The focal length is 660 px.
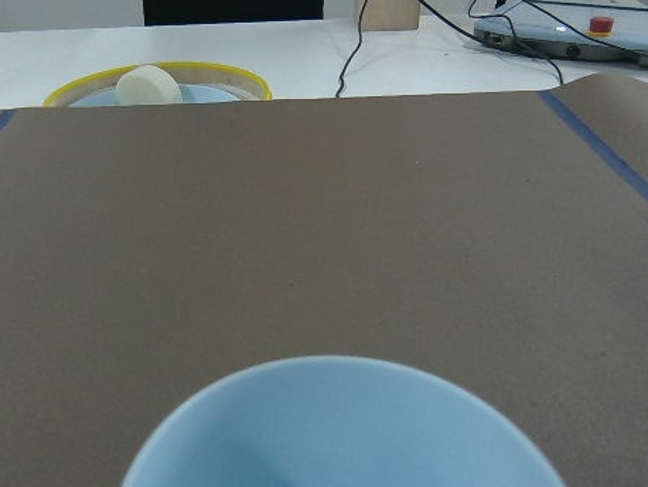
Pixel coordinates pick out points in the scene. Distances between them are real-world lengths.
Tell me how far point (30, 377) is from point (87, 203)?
0.469ft

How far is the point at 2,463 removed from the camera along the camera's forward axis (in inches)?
8.32

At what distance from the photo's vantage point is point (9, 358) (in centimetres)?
25.6

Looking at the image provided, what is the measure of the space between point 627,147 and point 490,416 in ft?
1.074

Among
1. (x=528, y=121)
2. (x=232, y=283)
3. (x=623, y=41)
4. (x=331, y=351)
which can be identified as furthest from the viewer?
(x=623, y=41)

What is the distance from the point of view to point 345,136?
444mm

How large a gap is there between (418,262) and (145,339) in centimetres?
13.3

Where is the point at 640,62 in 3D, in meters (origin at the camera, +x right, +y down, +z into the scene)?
(0.407, -0.232, 0.887)

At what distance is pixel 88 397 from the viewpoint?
0.239 m

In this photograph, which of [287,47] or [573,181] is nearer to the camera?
[573,181]

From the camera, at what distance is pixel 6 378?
0.808ft

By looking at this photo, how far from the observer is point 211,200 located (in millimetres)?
370

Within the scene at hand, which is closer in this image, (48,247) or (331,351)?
(331,351)

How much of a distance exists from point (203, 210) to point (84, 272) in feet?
0.257

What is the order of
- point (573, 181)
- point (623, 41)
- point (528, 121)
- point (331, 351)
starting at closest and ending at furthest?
point (331, 351) < point (573, 181) < point (528, 121) < point (623, 41)

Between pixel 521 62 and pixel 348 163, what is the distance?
58.5 centimetres

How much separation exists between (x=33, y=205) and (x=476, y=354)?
10.11 inches

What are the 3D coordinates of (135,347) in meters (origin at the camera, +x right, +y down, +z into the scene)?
(-0.077, 0.043, 0.263)

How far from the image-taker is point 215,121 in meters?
0.470

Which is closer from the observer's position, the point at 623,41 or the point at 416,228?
the point at 416,228

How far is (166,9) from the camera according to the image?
4.351ft

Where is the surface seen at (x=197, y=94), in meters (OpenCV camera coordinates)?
(-0.134, -0.157, 0.693)

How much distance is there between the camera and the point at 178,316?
281mm
